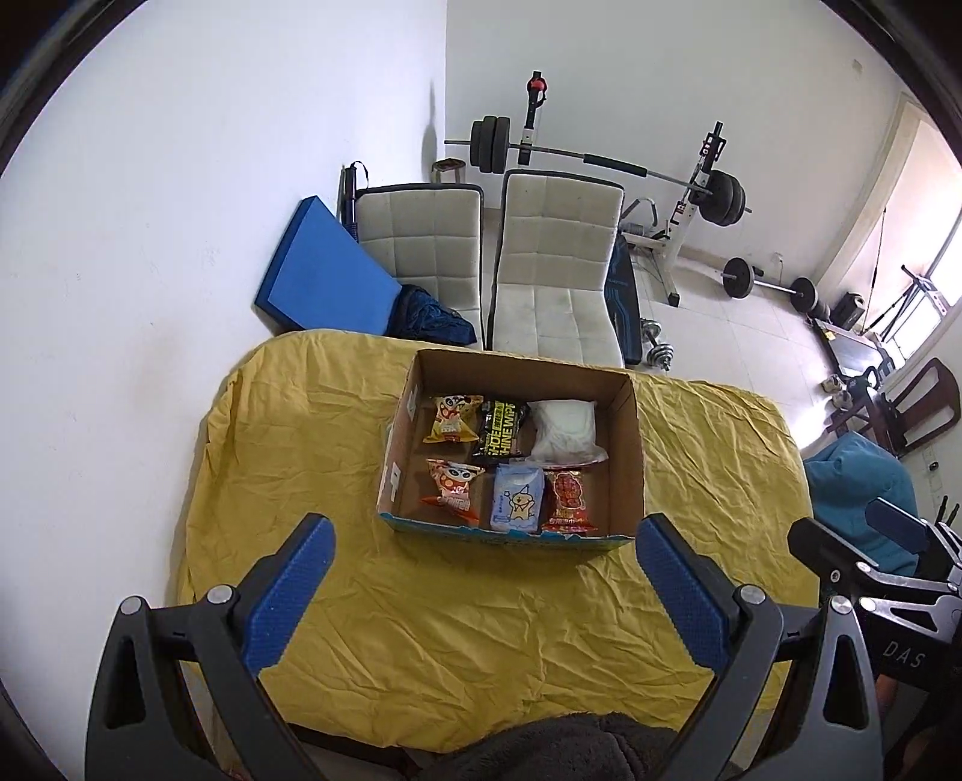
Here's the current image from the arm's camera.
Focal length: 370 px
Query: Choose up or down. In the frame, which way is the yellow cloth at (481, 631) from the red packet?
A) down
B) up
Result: A
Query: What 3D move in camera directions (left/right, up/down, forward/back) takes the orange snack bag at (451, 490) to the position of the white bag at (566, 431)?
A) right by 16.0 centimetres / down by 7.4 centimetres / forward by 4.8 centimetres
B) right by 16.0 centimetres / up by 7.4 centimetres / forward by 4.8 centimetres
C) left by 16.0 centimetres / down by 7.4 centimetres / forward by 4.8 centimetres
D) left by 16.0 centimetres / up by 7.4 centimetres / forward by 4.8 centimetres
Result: B
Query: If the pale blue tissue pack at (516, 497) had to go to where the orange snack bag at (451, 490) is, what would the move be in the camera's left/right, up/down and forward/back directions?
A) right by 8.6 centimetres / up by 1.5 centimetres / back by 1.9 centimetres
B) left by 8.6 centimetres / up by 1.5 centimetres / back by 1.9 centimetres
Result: B
